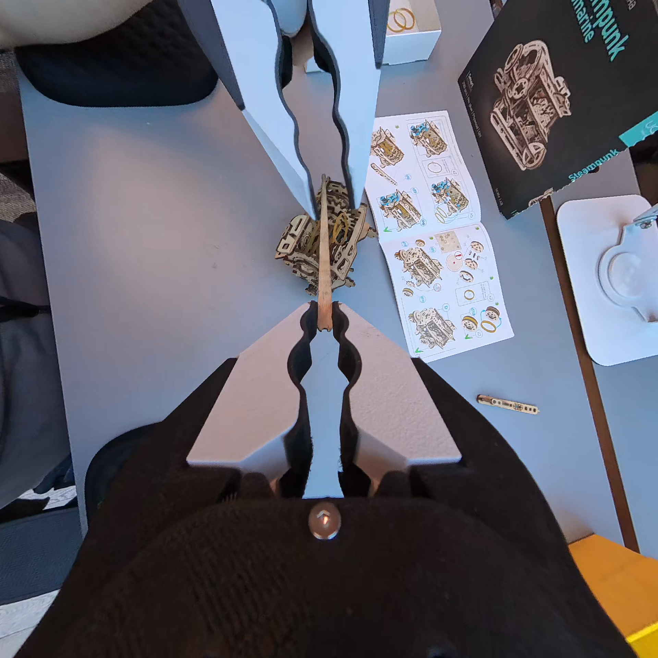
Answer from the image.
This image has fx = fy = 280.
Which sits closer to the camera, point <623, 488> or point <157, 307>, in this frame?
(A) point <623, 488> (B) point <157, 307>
(B) point <157, 307>
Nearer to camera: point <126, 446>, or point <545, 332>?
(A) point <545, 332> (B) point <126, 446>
(B) point <126, 446>
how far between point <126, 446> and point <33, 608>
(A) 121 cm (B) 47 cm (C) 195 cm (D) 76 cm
(A) 121 cm
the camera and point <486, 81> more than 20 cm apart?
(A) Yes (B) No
(A) Yes
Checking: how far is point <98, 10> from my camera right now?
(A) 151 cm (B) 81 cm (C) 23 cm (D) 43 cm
(C) 23 cm
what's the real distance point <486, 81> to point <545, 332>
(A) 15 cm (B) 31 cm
(B) 31 cm
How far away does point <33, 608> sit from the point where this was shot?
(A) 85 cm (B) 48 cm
(A) 85 cm
